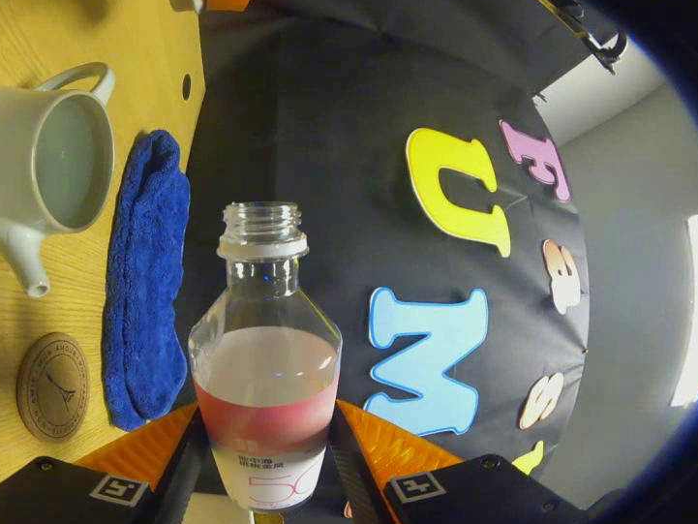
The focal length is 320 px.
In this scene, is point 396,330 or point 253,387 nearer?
point 253,387

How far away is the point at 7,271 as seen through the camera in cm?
8.4

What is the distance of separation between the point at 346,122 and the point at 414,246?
35.1 cm

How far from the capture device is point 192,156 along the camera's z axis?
52.5cm

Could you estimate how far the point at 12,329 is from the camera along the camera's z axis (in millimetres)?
84

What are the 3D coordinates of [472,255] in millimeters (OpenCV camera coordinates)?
(282, -18, 661)

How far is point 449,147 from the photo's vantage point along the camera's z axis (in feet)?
2.41

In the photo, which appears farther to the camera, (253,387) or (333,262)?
(333,262)

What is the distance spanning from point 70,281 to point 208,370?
0.527 feet

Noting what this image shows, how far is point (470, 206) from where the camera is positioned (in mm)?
709

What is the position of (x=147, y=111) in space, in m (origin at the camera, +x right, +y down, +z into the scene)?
(-0.233, -0.220, 0.282)

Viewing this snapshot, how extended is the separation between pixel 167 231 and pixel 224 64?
0.66 m

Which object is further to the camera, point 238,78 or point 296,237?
point 238,78

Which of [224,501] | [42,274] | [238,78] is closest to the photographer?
[42,274]

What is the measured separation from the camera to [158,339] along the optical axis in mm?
266

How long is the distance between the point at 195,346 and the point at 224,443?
0.167 feet

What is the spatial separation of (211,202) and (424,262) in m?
0.43

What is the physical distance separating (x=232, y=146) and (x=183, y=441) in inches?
23.81

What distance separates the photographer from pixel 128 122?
23.3 centimetres

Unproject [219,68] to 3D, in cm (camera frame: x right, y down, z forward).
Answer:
(-29.4, -58.7, 61.3)

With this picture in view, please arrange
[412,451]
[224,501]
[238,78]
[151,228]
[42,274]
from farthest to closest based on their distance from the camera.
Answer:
1. [238,78]
2. [224,501]
3. [151,228]
4. [412,451]
5. [42,274]

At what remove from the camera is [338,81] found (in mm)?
695

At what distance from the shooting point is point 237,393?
90 millimetres
